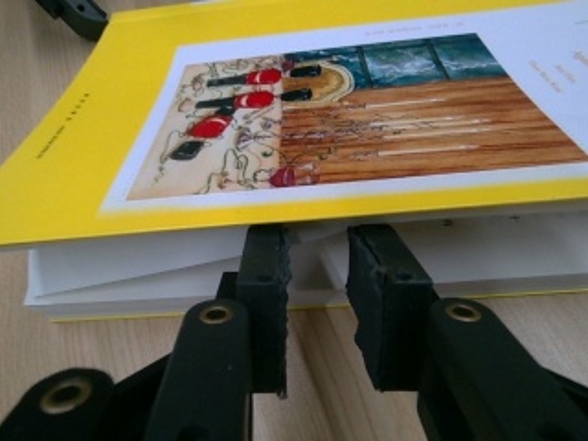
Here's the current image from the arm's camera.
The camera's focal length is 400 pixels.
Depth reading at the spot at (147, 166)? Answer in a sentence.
Looking through the camera, the spot at (147, 166) is about 11 cm away.
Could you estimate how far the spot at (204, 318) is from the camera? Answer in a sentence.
By my estimate, the spot at (204, 318) is 6 cm from the camera.
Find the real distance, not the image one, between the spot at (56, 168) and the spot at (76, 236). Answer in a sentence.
The distance separating the spot at (56, 168) and the spot at (76, 236) is roughly 3 cm.
